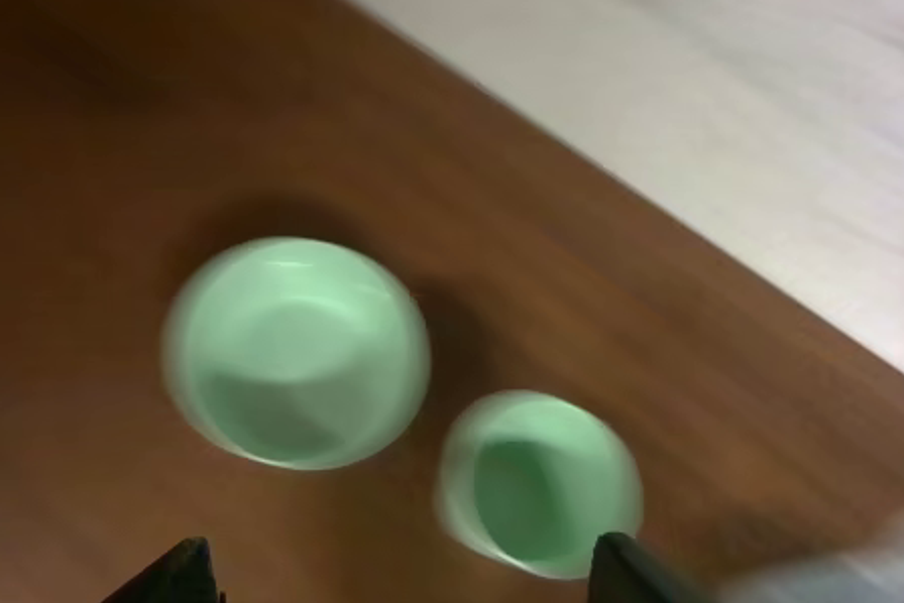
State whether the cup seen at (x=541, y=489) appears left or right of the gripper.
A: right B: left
A
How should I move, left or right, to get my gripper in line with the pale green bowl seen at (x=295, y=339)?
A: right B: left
B
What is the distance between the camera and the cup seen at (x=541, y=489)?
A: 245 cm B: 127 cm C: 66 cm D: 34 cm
D
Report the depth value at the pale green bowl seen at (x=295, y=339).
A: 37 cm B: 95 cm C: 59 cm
A
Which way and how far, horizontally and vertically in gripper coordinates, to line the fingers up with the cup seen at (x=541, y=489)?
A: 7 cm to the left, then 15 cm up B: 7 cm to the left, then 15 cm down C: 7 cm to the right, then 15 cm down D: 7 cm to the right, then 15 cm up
C
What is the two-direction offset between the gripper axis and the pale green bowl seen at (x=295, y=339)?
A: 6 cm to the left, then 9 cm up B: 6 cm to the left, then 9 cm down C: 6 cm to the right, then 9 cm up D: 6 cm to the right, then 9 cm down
B
